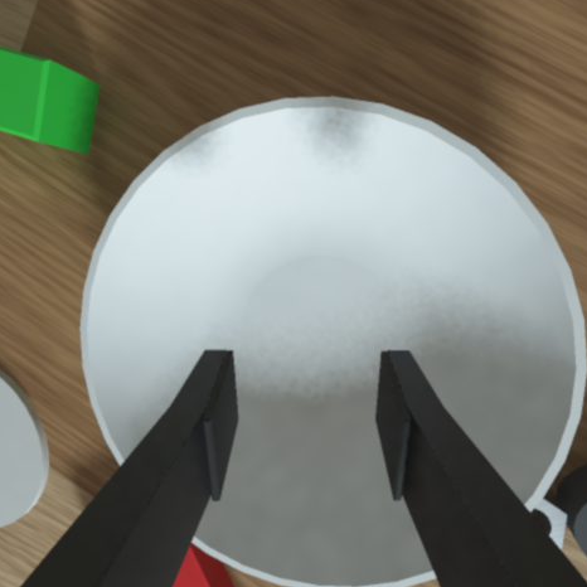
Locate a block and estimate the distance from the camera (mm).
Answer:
(25, 95), 163 mm

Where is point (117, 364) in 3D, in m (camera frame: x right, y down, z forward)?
(-0.071, 0.029, 0.170)

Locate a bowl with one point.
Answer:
(310, 314)

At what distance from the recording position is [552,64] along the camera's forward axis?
5.68 inches

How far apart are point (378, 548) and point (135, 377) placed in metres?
0.119

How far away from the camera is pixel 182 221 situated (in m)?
0.163

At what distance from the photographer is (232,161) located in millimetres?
150

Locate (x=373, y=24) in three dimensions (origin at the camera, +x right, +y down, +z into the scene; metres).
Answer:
(0.031, -0.103, 0.157)

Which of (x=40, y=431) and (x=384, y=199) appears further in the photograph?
(x=40, y=431)

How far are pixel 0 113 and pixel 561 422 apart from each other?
0.232 m

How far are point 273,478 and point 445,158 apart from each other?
0.478 ft

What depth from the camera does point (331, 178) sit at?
0.502 ft

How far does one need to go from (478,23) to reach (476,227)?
0.256ft

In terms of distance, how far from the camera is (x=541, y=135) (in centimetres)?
14.8

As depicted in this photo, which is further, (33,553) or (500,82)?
(33,553)

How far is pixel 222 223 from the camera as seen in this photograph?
0.168 metres

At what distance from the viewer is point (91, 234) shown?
20.0 centimetres

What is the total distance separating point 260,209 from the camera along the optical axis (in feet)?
0.545
